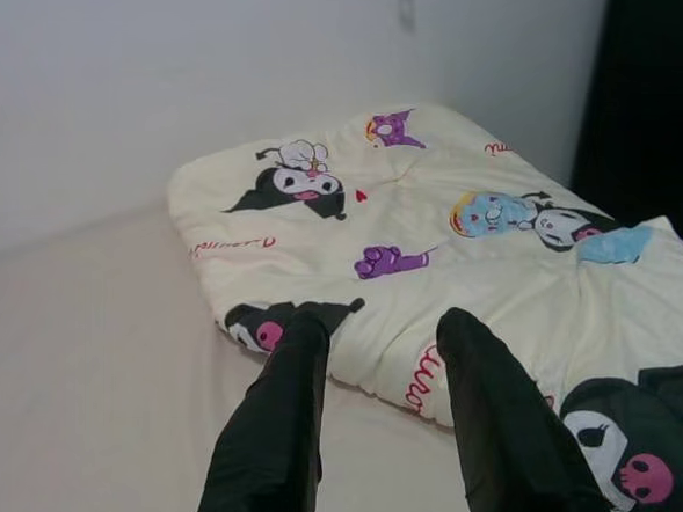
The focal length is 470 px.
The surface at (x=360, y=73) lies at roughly 95.7 cm from the camera.
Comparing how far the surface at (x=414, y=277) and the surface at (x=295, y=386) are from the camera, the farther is the surface at (x=414, y=277).
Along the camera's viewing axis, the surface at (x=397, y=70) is 98.2 cm out.
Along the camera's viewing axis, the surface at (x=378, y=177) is 84.9 cm out.
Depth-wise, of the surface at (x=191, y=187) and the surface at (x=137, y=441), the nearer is the surface at (x=137, y=441).
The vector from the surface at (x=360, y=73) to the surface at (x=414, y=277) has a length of 56.4 cm.
